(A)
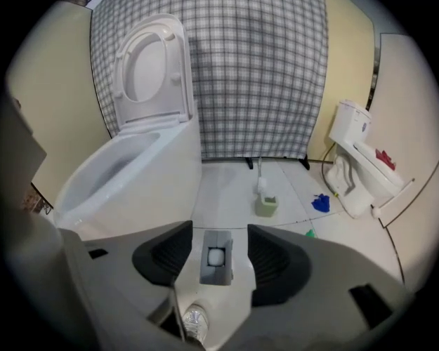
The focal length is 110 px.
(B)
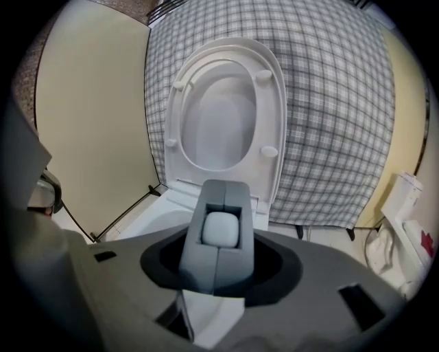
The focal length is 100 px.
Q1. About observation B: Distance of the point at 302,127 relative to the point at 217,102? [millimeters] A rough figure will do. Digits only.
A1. 385

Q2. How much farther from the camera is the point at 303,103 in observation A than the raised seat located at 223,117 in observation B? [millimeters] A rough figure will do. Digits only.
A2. 232

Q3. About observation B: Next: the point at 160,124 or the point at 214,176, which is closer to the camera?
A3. point at 214,176

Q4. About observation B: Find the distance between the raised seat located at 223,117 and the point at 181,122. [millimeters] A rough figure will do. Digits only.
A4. 131

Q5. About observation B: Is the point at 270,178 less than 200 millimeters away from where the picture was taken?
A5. no

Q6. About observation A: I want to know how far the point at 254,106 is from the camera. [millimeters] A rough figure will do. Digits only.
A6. 582

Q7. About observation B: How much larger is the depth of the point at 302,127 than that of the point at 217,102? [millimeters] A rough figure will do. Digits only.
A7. 81

